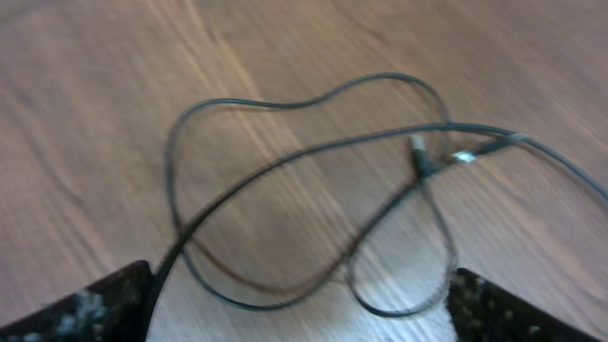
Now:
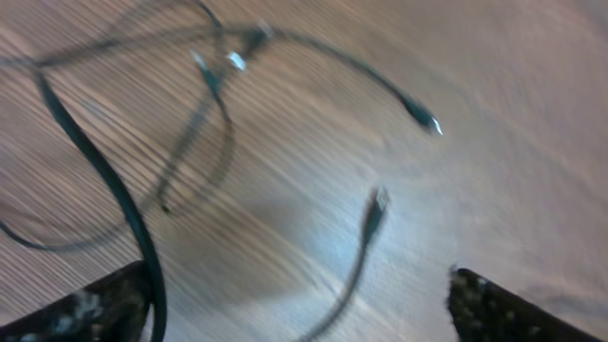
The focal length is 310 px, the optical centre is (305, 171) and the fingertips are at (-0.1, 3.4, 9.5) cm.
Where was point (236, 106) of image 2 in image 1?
[440, 201]
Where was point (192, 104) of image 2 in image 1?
[395, 186]
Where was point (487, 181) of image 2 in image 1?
out of view
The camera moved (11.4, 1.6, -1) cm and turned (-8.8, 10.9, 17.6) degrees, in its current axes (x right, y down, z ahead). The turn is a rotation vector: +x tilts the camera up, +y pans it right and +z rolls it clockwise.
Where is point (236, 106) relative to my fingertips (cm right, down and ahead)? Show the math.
Match in image 1: (440, 201)
Lens distortion: small
Corrected for the turn = (440, 201) rotated by (8.8, -10.9, -17.6) degrees = (371, 122)
Disparity in x = 371 - 236 = 135 px
Pixels from centre = 371 - 305 = 66 px
Depth = (focal length * move right - pixels from centre * move ahead) / disparity = (310 * 11.4 - 66 * (-1)) / 135 = (3534 - (-66)) / 135 = 3600 / 135 = 26.7 cm
Right of the camera = (x - centre x) * depth / focal length = (236 - 305) * 26.7 / 310 = -5.9 cm
Down from the camera = (y - centre y) * depth / focal length = (106 - 171) * 26.7 / 310 = -5.6 cm
From the fingertips = (right, down, depth) - fingertips = (-5.9, -5.6, 26.7) - (-0.1, 3.4, 9.5) = (-5.8, -9.0, 17.2) cm
Between the fingers? no
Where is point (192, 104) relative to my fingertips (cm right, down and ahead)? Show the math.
Match in image 1: (395, 186)
Lens distortion: small
Corrected for the turn = (395, 186) rotated by (8.8, -10.9, -17.6) degrees = (328, 121)
Disparity in x = 328 - 192 = 136 px
Pixels from centre = 328 - 305 = 23 px
Depth = (focal length * move right - pixels from centre * move ahead) / disparity = (310 * 11.4 - 23 * (-1)) / 136 = (3534 - (-23)) / 136 = 3557 / 136 = 26.2 cm
Right of the camera = (x - centre x) * depth / focal length = (192 - 305) * 26.2 / 310 = -9.6 cm
Down from the camera = (y - centre y) * depth / focal length = (104 - 171) * 26.2 / 310 = -5.7 cm
From the fingertips = (right, down, depth) - fingertips = (-9.6, -5.7, 26.2) - (-0.1, 3.4, 9.5) = (-9.5, -9.1, 16.7) cm
Between the fingers? no
